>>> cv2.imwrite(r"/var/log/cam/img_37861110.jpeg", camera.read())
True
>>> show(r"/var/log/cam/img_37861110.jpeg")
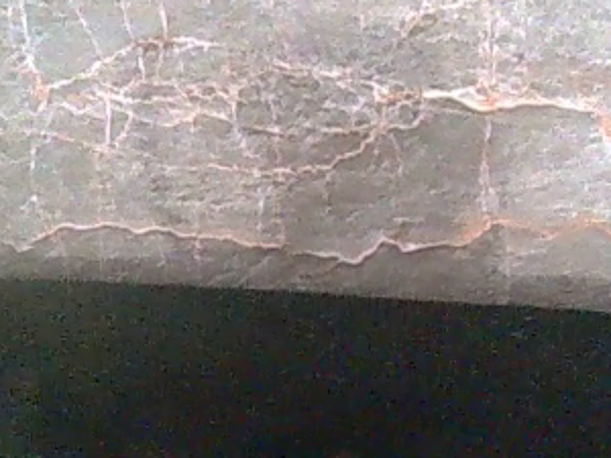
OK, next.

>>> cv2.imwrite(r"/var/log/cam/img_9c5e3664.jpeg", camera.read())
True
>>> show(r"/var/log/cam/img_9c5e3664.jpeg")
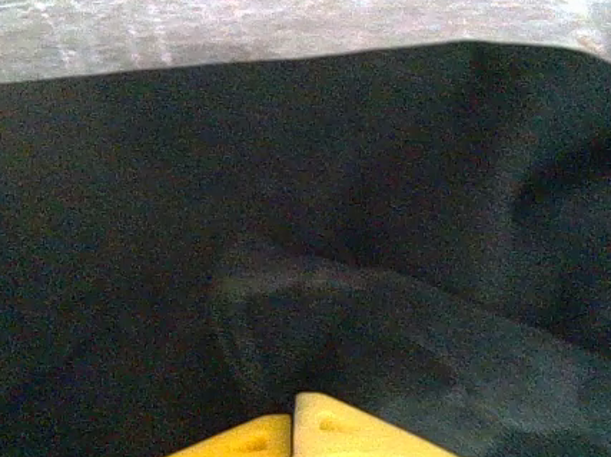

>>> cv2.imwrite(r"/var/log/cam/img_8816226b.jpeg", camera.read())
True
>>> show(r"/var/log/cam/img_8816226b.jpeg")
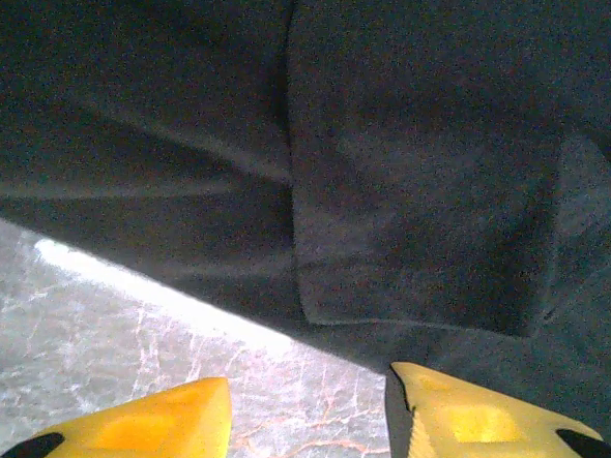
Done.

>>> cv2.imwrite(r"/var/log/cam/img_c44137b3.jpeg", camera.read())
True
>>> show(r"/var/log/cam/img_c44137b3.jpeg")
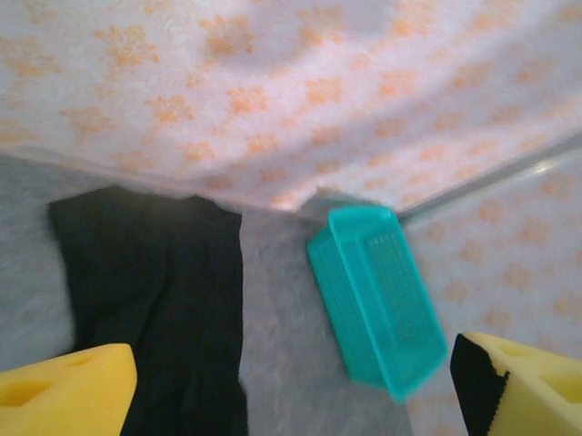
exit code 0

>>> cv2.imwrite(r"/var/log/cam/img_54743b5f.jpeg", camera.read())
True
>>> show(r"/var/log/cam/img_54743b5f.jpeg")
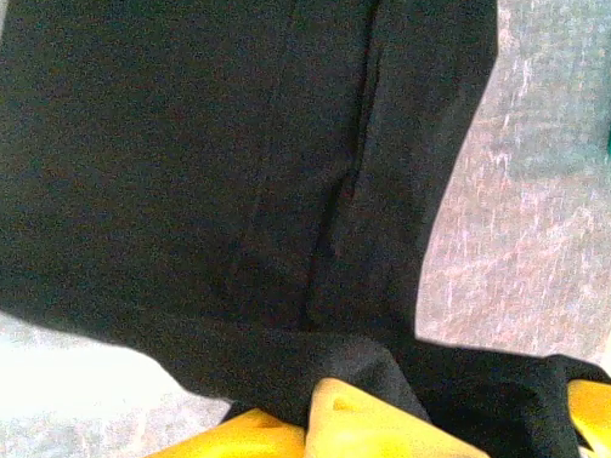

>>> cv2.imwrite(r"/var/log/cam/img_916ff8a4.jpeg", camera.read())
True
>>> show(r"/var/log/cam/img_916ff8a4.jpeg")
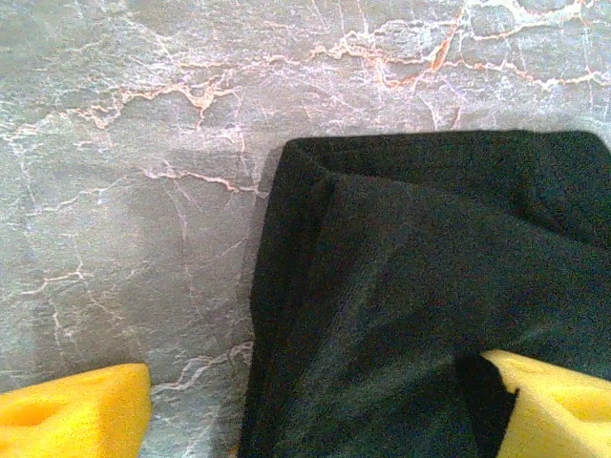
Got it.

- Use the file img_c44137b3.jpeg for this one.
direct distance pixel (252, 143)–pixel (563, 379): 18.8 inches.
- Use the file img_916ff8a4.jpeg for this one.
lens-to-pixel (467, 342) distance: 4.1 inches.
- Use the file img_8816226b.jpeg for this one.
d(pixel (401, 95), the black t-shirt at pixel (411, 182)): 1.2 inches.
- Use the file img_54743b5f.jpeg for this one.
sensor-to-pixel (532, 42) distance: 14.6 inches.
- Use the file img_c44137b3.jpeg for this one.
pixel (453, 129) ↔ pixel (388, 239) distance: 12.8 inches.
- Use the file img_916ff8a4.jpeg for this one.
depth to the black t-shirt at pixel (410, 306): 4.1 inches.
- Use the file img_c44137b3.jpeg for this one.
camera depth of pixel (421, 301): 30.7 inches.
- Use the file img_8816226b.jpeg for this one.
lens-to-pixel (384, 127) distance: 5.3 inches.
